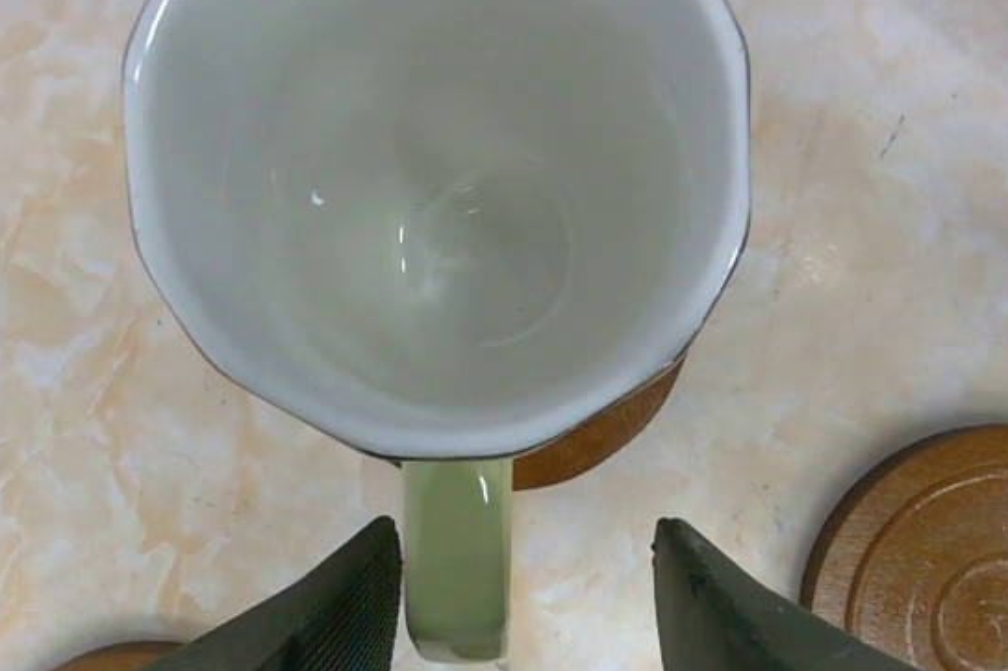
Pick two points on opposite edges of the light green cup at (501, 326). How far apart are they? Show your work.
Physical size ≈ 6.6 cm
Opposite edges: (184, 326), (701, 326)
Size in the image = 701 − 184 = 517 px
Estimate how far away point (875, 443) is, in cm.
22.5
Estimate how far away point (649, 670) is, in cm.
23.1
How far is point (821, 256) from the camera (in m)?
0.22
